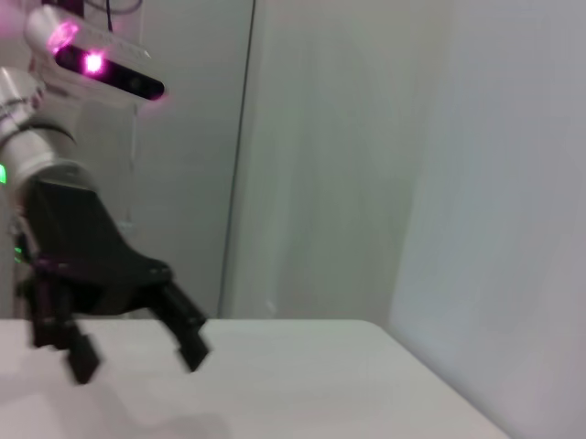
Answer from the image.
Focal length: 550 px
(1) Give the range difference of the surface at (352,186) relative to the surface at (53,374). A rough figure will do.
Solution: 61 cm
(2) Give the range difference of the surface at (338,74) relative to the surface at (483,18). A rough figure will do.
Solution: 54 cm
(3) Give the range difference of the surface at (156,46) relative to the surface at (298,297). A rough figure will do.
Solution: 22 cm
(4) How far are the surface at (338,74) and the surface at (53,374) from each other? A rough figure will do.
Solution: 91 cm
(5) how far away is the surface at (319,309) from the camera in this shot
A rough figure will do.
Solution: 133 cm
